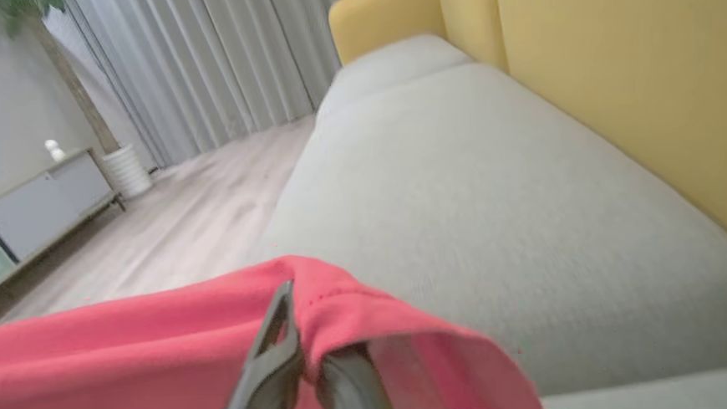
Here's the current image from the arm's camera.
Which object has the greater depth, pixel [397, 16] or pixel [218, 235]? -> Pixel [397, 16], by depth.
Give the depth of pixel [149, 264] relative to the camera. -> Approximately 1.7 m.
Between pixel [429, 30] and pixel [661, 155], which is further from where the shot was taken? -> Pixel [429, 30], it's more distant.
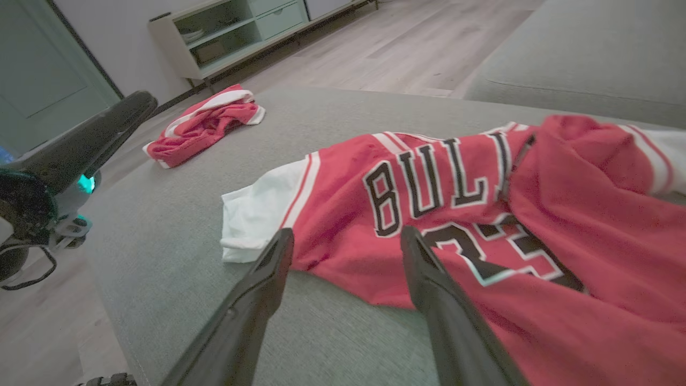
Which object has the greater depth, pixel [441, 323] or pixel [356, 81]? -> Pixel [356, 81], by depth.
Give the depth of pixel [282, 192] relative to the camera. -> Approximately 0.3 m.
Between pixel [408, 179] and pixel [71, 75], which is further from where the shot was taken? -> Pixel [71, 75], it's more distant.
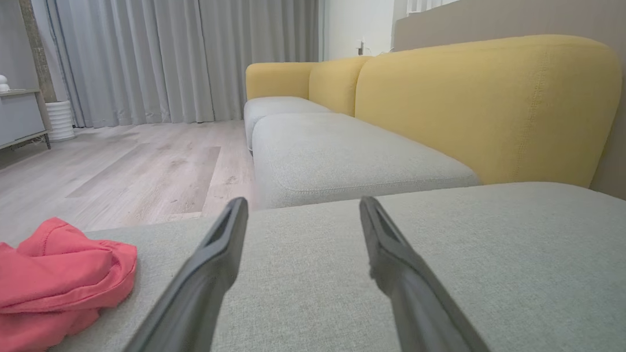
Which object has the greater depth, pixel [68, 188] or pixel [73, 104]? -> Pixel [73, 104], by depth.
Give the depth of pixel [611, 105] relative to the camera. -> Approximately 0.7 m.
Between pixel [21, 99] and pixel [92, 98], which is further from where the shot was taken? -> Pixel [92, 98], it's more distant.
